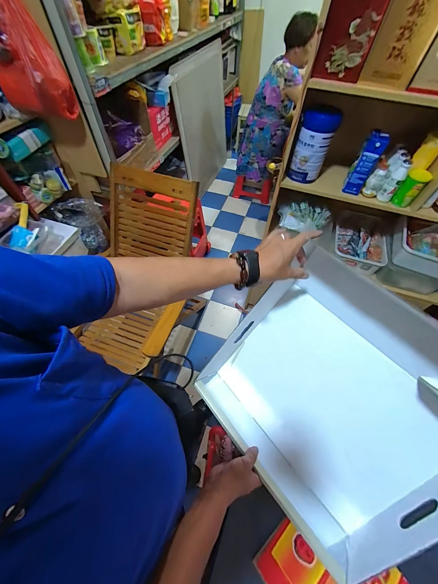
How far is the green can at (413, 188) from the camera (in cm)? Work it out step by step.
Opposite edges: (426, 170), (395, 206)
Actual size ≈ 17.2 cm
Size in the image = √((426 - 395)² + (206 - 170)²) = 48 px
Focal length ≈ 230 px
Depth = focal length · actual size / size in the image = 230 · 17.2 / 48 = 82.4 cm
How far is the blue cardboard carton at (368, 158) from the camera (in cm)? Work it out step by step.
Opposite edges: (383, 132), (346, 193)
Actual size ≈ 26.1 cm
Size in the image = √((383 - 346)² + (193 - 132)²) = 71 px
Depth = focal length · actual size / size in the image = 230 · 26.1 / 71 = 84.5 cm
